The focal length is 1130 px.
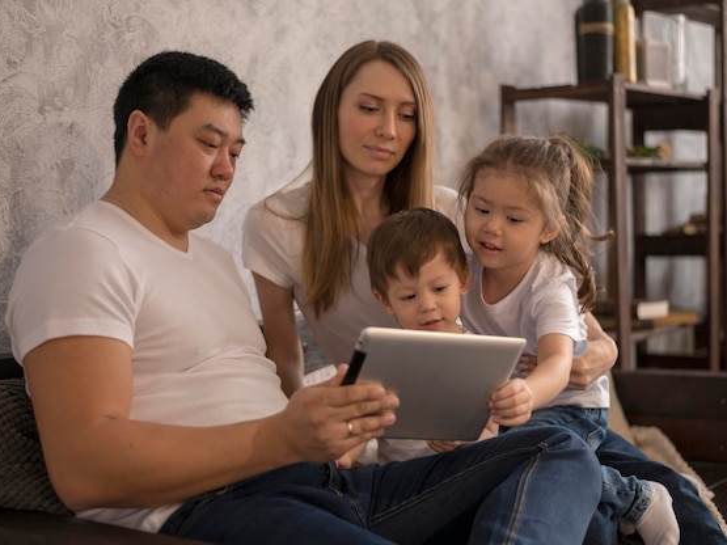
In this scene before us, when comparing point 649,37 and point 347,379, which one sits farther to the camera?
point 649,37

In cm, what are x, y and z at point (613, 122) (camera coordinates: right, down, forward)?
(83, -50, 372)

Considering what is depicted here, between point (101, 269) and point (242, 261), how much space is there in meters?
0.80

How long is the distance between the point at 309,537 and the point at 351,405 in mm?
212

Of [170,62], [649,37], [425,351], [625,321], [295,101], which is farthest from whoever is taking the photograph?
[649,37]

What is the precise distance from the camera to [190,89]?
1.93 m

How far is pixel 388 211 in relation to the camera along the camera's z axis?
98.4 inches

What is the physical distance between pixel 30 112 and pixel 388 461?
0.97 m

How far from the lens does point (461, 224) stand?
2.57 metres

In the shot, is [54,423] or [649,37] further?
[649,37]

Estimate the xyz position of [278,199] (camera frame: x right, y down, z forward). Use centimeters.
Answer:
(-19, -16, 247)

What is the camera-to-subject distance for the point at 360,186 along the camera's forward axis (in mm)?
2467

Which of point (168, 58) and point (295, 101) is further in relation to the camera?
point (295, 101)

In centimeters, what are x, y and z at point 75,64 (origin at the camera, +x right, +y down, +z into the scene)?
(-59, -42, 229)

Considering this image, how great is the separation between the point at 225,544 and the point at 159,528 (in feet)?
0.38

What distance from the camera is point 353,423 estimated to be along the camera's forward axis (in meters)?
1.63

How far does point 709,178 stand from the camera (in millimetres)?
4221

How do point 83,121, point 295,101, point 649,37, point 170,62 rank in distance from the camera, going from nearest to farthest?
point 170,62 < point 83,121 < point 295,101 < point 649,37

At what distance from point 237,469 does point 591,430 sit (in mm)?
897

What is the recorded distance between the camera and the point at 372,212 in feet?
8.14

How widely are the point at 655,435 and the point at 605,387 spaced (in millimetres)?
510

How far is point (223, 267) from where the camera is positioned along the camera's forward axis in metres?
2.11

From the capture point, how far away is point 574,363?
2303mm
